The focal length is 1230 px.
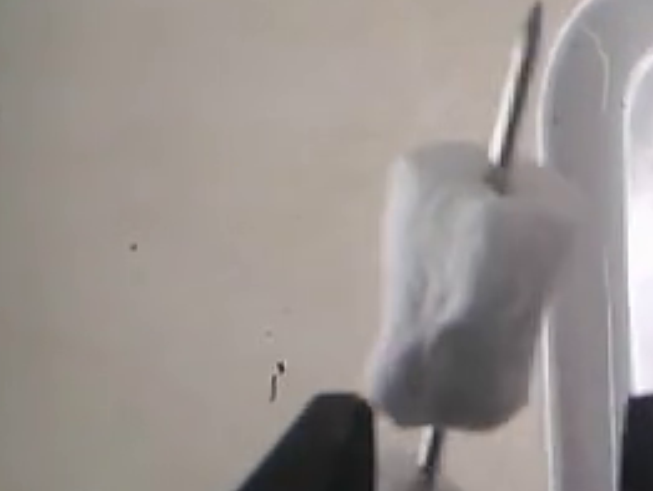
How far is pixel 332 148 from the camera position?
0.367 meters

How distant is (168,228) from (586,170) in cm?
26.3

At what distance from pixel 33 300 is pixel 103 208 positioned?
111mm

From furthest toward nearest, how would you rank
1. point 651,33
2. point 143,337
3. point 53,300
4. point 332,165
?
point 53,300, point 143,337, point 332,165, point 651,33

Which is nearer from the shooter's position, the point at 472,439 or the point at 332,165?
the point at 472,439

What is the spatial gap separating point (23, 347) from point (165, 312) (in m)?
0.198

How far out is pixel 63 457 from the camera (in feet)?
1.922

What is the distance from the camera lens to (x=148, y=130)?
0.514 meters

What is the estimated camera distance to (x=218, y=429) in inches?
17.00

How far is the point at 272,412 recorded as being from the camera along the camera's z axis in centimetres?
39.5

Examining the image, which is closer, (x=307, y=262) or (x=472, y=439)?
(x=472, y=439)

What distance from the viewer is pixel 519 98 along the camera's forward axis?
28.1cm

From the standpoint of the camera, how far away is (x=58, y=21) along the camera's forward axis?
2.113 ft

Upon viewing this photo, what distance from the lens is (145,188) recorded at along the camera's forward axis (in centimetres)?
51.3

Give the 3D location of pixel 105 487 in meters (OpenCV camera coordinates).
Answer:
(-0.088, 0.098, 0.534)

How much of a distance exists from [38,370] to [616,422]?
1.430 ft

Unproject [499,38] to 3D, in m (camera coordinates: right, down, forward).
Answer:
(0.041, -0.050, 0.291)

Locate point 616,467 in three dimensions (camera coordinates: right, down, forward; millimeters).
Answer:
(58, 45, 244)

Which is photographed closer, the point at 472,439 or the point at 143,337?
the point at 472,439

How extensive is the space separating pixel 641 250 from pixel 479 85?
2.96 inches

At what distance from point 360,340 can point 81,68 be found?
0.309m

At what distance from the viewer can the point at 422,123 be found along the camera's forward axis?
32.2cm

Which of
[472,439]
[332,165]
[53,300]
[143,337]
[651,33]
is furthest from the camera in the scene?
[53,300]
